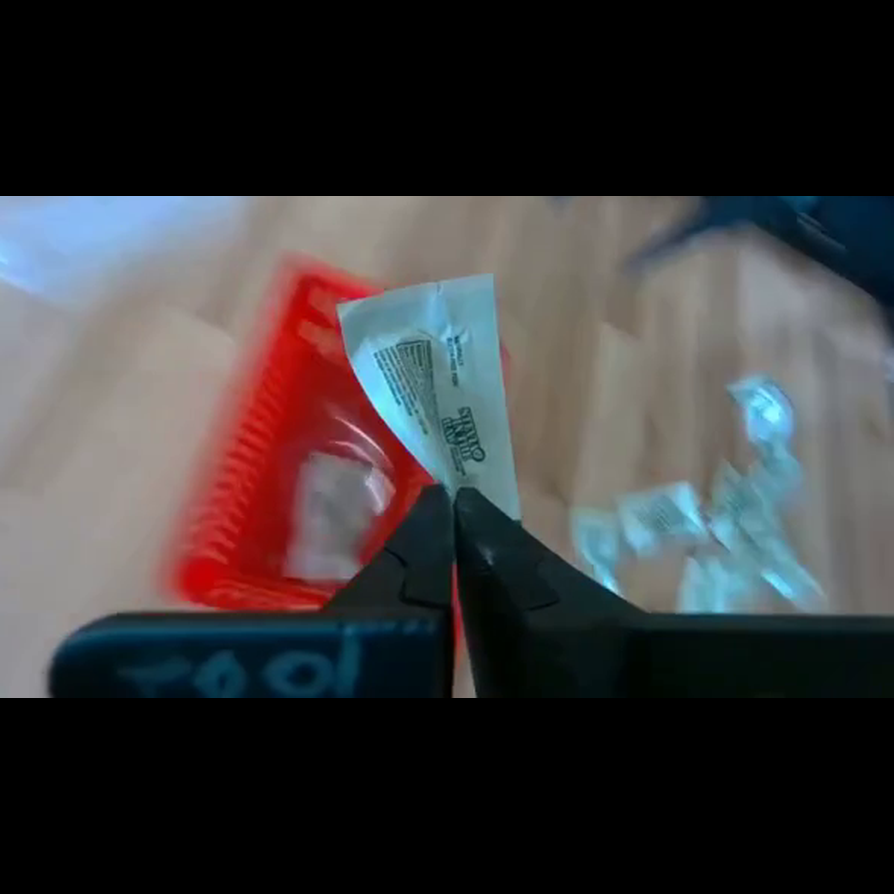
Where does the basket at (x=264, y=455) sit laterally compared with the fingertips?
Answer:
0.081 m to the left.
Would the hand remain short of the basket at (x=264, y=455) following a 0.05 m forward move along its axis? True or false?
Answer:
True.
